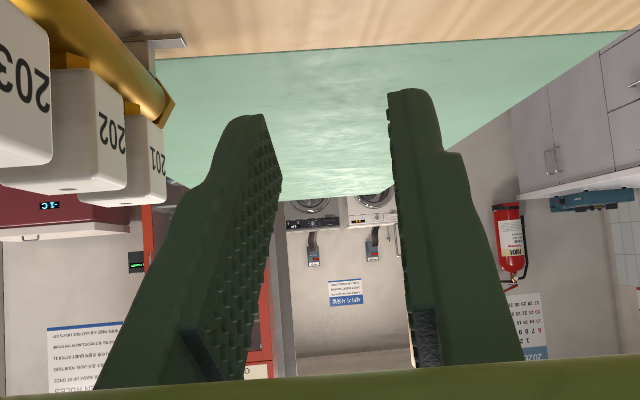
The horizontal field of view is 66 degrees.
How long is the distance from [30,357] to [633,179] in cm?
315.5

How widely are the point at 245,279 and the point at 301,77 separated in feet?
1.22

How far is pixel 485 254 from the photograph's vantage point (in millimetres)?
74

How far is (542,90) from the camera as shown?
2508mm

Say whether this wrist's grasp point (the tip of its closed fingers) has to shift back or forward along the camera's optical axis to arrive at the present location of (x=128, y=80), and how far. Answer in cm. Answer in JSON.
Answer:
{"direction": "forward", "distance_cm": 13.9}

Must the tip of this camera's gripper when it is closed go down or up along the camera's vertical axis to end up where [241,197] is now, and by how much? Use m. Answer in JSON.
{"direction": "down", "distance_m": 0.024}

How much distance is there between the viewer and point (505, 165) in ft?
9.68

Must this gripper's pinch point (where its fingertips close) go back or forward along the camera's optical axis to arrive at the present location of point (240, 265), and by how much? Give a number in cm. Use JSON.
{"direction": "back", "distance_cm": 4.6}

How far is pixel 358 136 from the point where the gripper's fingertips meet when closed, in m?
0.58

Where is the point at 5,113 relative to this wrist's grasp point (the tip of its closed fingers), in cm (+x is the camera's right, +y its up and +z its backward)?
(-9.7, 0.1, 0.0)

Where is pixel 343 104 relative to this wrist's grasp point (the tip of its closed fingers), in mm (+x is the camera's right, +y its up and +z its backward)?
(22, 82, -402)

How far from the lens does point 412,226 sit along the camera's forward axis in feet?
0.27

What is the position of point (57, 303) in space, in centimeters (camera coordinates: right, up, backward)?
(-148.2, -58.4, -275.8)

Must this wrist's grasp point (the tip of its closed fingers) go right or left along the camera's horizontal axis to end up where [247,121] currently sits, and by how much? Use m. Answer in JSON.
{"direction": "left", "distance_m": 0.023}

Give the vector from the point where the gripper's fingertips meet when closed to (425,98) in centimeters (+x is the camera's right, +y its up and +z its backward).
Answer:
(2.1, -0.1, 2.7)

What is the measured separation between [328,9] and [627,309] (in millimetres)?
3130

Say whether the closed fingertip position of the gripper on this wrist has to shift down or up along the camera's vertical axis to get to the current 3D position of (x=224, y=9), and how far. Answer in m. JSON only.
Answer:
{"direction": "up", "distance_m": 0.096}

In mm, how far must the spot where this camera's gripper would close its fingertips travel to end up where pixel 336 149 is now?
663

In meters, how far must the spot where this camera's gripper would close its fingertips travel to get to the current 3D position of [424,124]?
0.04

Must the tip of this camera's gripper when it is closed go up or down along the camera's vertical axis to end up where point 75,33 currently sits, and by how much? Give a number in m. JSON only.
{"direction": "up", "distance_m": 0.049}
